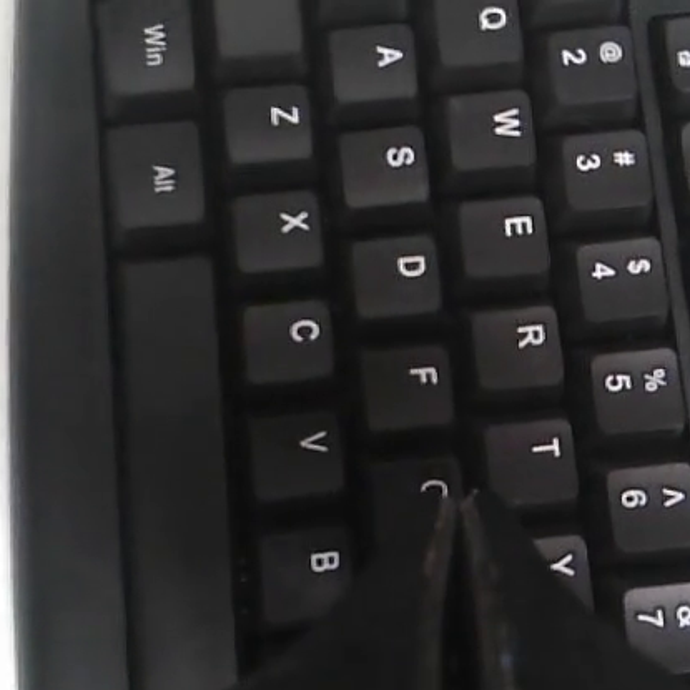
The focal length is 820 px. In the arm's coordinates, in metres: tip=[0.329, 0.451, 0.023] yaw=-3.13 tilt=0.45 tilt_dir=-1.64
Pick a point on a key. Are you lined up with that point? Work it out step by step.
Key: at (157, 200)
Spot straight below the gripper: (452, 584)
Error right in the image ≈ -0.050 m
Error up in the image ≈ 0.062 m
Image right, in the arm's axes = (cos(yaw), sin(yaw)) = (cos(-3.13), sin(-3.13)) = (-1.000, -0.012)
Image up, in the arm's axes = (-sin(yaw), cos(yaw)) = (0.012, -1.000)
Move = error right × image right + error up × image up = -0.050 × (-1.000, -0.012) + 0.062 × (0.012, -1.000) = (0.051, -0.061) m
New position = tip + move = (0.329, 0.451) + (0.051, -0.061) = (0.380, 0.390) m
Length of the move = √(0.051² + (-0.061)²) = 0.080 m
Lined up (within 0.02 m)? 0.080 ≥ 0.02, so no
